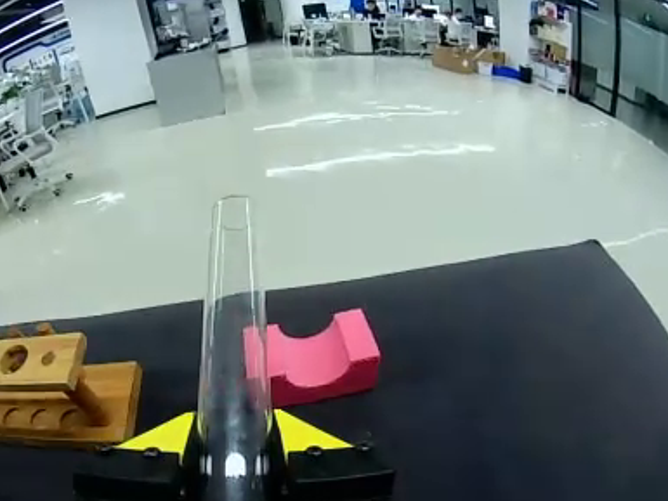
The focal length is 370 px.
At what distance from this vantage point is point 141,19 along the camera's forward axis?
346.3 centimetres

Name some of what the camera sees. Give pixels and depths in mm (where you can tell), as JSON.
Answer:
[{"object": "clear glass test tube", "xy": [229, 314]}, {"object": "pink holder block", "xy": [314, 359], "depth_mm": 228}, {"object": "wooden rack", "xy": [4, 382], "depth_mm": 128}]

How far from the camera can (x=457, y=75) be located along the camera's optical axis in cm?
483.0

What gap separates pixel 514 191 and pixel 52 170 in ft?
12.311

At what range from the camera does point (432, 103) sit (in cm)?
361.6

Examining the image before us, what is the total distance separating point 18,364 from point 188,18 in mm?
6396

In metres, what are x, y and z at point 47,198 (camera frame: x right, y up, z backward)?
(-2.233, 0.481, -2.259)

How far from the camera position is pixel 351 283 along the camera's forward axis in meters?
0.320

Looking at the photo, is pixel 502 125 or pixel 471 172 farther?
pixel 502 125

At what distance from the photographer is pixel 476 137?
289.6 centimetres

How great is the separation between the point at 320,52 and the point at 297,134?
11.397 feet

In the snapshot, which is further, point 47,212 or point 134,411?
point 47,212

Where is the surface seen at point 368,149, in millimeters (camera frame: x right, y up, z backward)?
(275, 733, -2628)

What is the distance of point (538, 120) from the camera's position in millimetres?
3496

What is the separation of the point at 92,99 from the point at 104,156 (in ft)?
5.843

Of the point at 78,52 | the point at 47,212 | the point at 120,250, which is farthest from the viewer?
the point at 78,52

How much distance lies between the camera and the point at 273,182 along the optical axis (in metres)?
2.243

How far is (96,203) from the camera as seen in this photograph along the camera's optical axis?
2.126 m
